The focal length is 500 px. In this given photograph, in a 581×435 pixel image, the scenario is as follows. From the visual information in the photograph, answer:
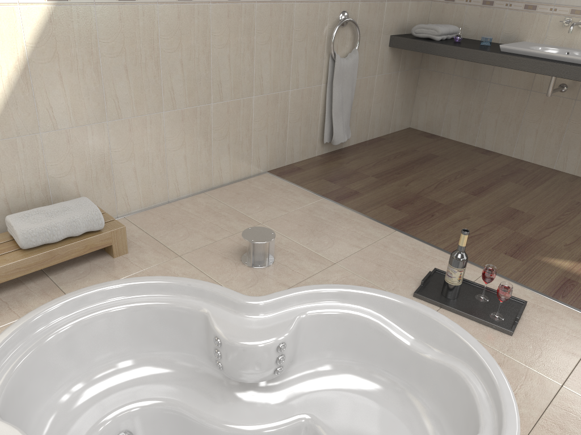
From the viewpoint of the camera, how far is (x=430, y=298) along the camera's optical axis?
2.06m

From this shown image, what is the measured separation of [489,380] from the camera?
5.59 feet

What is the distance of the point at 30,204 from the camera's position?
2.22 meters

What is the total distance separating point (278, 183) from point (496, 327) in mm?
1568

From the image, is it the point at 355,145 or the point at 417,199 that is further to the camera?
the point at 355,145

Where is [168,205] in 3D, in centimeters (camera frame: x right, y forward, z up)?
(-66, 273, 7)

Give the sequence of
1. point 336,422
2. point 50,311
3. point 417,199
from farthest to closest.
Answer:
point 417,199 → point 336,422 → point 50,311

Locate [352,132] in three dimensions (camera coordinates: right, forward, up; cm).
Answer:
(47, 377, 64)

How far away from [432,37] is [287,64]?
119 centimetres

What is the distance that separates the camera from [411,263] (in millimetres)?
2340

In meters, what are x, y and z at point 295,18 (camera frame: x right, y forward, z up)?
(0.03, 2.95, 1.16)

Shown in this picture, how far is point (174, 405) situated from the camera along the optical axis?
203 centimetres

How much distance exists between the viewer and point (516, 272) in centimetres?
233

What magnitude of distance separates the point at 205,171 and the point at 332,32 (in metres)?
1.24

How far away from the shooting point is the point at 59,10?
2023mm

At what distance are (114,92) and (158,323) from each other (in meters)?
1.07

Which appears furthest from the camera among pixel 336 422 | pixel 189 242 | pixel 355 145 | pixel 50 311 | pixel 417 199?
pixel 355 145

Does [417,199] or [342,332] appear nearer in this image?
[342,332]

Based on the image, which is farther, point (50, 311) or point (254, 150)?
point (254, 150)

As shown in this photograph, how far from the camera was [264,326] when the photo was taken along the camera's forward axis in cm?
195

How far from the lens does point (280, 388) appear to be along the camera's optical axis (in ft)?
6.85

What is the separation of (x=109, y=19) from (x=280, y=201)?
49.4 inches

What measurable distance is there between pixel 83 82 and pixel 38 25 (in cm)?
28
